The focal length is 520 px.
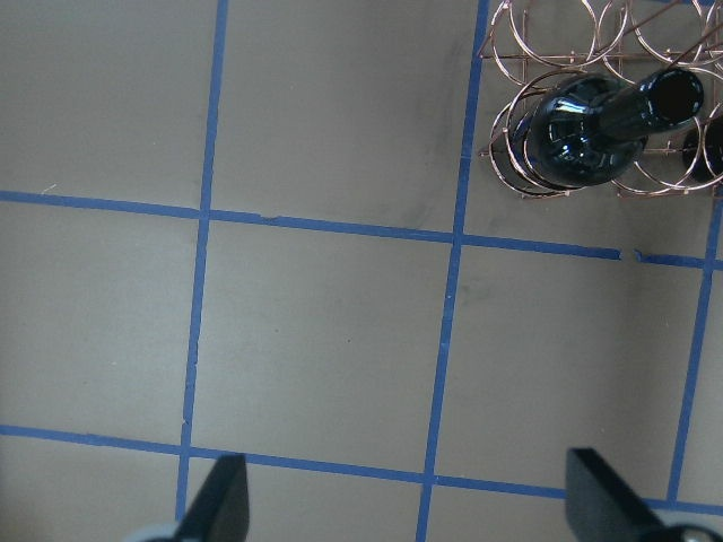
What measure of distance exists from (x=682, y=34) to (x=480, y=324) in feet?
1.07

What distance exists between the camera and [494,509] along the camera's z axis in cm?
52.1

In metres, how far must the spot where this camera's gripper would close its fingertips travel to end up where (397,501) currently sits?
0.41

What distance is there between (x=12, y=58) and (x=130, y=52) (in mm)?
118

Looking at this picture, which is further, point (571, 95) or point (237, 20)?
point (237, 20)

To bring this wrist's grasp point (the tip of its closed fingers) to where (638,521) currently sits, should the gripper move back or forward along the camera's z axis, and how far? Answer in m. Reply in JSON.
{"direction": "back", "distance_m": 0.050}

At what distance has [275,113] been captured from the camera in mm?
498

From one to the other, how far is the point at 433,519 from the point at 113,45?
0.56 m

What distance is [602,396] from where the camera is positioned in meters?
0.51

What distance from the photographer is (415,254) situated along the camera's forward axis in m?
0.50

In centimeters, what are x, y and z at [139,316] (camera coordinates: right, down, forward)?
(-22.8, 4.9, 52.0)

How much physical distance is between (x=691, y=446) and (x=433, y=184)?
1.180 ft

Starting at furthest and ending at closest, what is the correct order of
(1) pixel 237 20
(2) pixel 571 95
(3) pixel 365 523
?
(3) pixel 365 523 → (1) pixel 237 20 → (2) pixel 571 95

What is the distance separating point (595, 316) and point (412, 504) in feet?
0.85

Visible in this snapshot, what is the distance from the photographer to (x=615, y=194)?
49.1cm

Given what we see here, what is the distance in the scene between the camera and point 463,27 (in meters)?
0.48

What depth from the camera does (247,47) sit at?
19.44 inches

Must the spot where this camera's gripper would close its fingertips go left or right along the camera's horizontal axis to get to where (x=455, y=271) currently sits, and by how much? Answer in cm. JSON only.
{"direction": "right", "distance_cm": 7.3}

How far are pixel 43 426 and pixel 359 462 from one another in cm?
32.7

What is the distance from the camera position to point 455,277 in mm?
504

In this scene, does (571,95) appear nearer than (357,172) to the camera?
Yes

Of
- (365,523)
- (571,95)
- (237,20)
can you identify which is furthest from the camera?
(365,523)

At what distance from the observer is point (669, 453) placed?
509mm

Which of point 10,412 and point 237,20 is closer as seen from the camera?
point 237,20

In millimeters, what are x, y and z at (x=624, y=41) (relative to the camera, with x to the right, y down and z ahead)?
(237, -210, 481)

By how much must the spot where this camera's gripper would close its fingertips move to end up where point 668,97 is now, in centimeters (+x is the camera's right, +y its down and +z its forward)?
(12.6, -13.8, 7.8)

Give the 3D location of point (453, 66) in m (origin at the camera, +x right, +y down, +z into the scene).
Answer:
(0.080, -0.189, 0.488)
